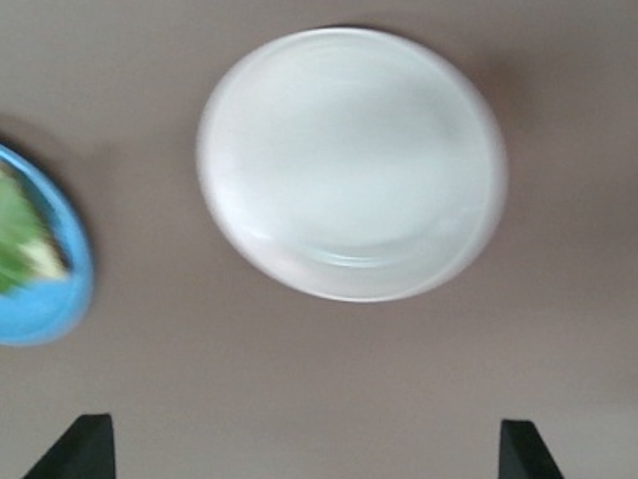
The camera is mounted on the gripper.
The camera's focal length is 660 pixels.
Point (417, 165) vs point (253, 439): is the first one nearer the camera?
Yes

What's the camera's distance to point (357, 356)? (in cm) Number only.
54.2

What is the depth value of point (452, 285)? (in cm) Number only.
48.7

